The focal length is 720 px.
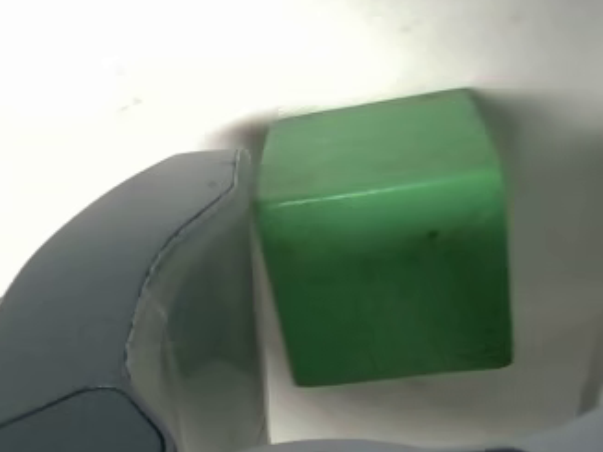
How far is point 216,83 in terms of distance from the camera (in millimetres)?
150

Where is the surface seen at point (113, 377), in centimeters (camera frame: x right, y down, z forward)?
(-2.0, 1.6, 7.4)

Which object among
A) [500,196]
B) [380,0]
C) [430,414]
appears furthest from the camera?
[430,414]

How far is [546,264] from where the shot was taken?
166 millimetres

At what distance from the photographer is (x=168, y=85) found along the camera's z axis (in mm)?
150

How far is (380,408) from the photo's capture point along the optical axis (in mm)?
190

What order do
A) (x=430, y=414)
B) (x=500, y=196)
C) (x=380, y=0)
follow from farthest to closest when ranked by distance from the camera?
(x=430, y=414), (x=380, y=0), (x=500, y=196)

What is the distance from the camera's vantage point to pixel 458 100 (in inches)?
5.56

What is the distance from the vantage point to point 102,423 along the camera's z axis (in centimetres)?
6.9

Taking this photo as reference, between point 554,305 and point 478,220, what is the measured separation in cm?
6.8

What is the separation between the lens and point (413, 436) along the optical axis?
0.636 feet

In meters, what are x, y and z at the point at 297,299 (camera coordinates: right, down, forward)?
(-0.001, 0.012, 0.121)

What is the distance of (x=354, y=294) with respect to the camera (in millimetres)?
120

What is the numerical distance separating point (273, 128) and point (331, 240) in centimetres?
3.9

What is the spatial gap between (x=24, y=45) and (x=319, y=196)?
0.077 meters

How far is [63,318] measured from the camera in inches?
3.24

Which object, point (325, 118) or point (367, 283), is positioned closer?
point (367, 283)

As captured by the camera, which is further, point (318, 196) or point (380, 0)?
point (380, 0)

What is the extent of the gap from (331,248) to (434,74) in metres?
0.050

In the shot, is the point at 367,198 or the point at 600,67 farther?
the point at 600,67

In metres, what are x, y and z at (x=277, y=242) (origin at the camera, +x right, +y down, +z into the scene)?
(-0.004, 0.003, 0.118)

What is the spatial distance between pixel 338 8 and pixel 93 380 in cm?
9.4
